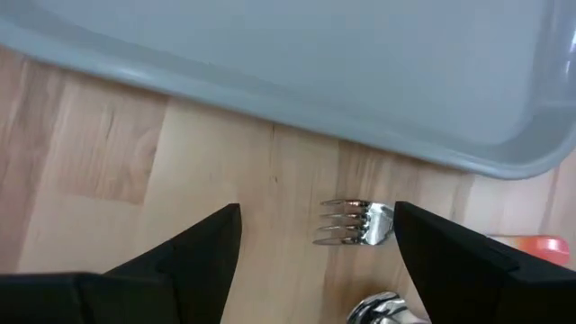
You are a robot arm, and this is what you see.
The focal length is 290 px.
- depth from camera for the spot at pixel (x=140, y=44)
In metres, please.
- From the lens, the spot at pixel (x=140, y=44) is about 0.143 m away.
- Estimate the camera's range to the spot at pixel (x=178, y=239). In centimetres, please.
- From the viewpoint of this photo, the spot at pixel (x=178, y=239) is 7.6 cm away.
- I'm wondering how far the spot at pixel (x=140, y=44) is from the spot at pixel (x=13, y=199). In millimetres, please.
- Measured point to point, the spot at pixel (x=13, y=199) and the spot at pixel (x=140, y=44) are 93 mm apart.
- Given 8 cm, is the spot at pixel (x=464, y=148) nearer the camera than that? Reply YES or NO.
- NO.
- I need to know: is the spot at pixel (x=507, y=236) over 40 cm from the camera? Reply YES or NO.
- NO.
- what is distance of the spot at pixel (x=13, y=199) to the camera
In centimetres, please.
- Along the camera's viewing axis, the spot at pixel (x=13, y=199) is 13.2 cm out.
